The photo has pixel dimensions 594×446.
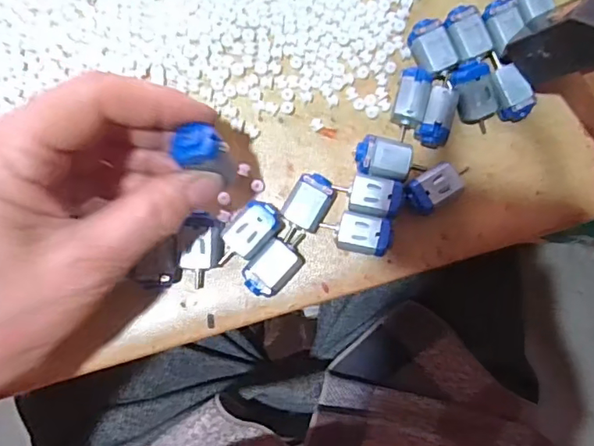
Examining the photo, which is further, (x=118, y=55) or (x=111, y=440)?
(x=111, y=440)

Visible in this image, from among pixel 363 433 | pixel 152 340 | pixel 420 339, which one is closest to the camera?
pixel 152 340

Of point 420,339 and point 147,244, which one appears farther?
point 420,339

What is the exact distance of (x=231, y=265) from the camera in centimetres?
27.5

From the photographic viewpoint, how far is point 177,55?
27.4 centimetres

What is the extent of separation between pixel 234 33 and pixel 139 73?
0.05 meters

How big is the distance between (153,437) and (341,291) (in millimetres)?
175

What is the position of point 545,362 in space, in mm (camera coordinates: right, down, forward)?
(494, 278, 1014)

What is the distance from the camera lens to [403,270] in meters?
0.27

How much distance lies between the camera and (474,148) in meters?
0.28

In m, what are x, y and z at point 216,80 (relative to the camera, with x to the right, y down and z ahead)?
(-0.039, -0.071, 0.275)

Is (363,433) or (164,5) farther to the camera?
(363,433)

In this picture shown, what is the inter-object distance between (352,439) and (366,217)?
0.16m

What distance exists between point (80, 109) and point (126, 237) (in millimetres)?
47

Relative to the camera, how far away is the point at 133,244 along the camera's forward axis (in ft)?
0.67

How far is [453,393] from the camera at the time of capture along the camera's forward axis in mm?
376

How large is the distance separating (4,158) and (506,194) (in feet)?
0.74

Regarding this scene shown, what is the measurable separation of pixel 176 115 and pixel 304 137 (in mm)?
80

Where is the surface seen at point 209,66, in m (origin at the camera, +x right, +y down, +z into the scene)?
(-0.042, -0.078, 0.275)

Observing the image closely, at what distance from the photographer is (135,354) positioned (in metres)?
0.27

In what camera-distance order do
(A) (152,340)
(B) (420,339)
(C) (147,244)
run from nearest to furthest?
(C) (147,244) → (A) (152,340) → (B) (420,339)

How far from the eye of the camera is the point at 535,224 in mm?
279

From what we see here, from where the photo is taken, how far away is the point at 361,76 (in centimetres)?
27.6
